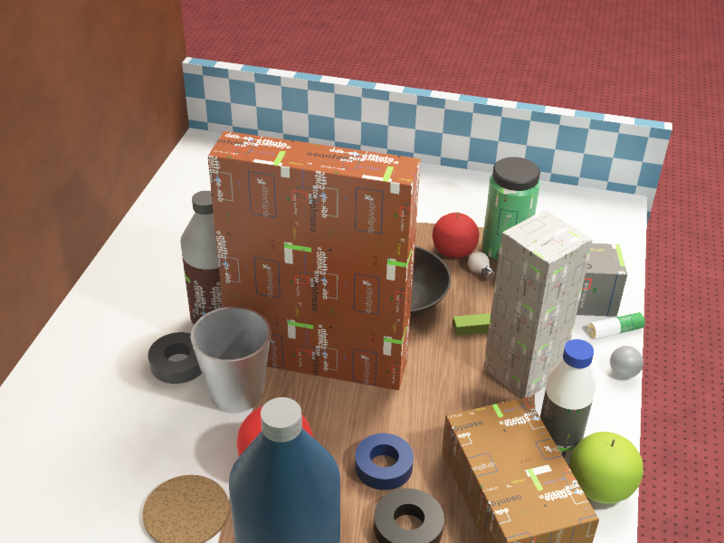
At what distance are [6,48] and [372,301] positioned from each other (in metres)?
0.482

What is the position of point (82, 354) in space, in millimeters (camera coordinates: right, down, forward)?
(-345, 102, 1192)

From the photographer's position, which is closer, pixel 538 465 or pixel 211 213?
pixel 538 465

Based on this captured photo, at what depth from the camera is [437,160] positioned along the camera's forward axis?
152.3 centimetres

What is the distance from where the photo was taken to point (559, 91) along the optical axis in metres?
3.489

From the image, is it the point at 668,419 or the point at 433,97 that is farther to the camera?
the point at 668,419

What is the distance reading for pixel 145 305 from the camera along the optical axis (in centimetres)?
126.2

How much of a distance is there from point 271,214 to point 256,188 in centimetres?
3.5

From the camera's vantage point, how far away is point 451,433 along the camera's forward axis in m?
1.036

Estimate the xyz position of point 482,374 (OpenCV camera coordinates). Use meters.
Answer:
(0.147, 0.125, 1.176)

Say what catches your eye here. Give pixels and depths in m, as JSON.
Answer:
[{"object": "block", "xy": [471, 324], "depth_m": 1.221}]

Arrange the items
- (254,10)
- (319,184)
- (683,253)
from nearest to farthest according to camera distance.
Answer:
(319,184) < (683,253) < (254,10)

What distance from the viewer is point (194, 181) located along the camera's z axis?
4.858 feet

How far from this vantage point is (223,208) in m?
1.035

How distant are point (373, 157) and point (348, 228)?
0.079m

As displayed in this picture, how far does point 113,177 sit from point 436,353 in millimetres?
521

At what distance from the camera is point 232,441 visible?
109.0 cm

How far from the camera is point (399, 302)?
1063mm
